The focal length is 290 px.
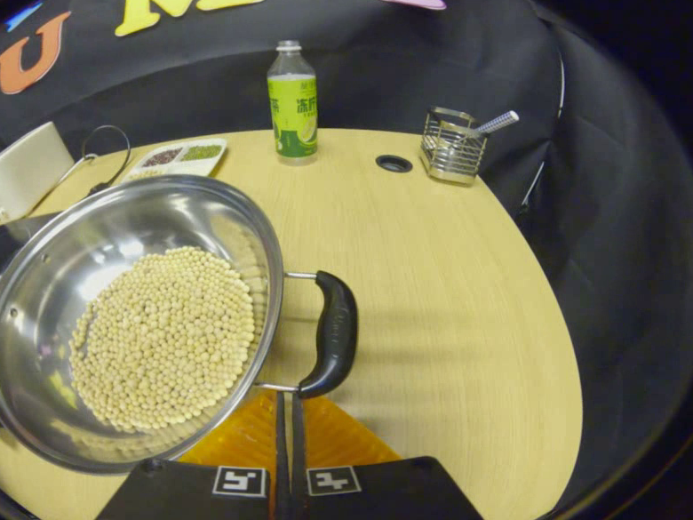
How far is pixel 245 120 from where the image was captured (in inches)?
21.29

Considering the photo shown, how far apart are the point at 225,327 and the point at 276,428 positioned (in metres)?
0.129

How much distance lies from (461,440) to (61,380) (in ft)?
1.115

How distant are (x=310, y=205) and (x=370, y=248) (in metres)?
0.096

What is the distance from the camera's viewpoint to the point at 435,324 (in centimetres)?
23.0

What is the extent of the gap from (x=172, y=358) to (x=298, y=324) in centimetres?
10.5

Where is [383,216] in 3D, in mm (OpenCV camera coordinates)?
(43, -56, 320)

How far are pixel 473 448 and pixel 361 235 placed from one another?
0.248 meters

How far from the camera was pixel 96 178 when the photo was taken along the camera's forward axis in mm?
364

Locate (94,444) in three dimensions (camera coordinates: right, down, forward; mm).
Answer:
(-163, 144, 95)

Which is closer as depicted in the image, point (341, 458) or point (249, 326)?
point (341, 458)

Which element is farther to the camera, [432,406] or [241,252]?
[241,252]

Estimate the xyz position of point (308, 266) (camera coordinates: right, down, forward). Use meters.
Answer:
(-0.034, 0.006, 0.261)

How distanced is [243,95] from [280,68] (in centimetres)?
28.5

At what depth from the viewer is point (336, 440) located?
0.280 ft

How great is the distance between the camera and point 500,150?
24.70 inches

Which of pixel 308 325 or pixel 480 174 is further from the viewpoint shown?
pixel 480 174

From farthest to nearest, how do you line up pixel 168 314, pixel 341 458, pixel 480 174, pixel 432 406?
1. pixel 480 174
2. pixel 168 314
3. pixel 432 406
4. pixel 341 458

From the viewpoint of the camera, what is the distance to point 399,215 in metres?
0.325

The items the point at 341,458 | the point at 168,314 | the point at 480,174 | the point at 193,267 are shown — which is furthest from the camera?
the point at 480,174

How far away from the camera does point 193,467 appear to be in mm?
53

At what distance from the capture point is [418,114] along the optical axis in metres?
0.578

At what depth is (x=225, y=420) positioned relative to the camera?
9.2cm
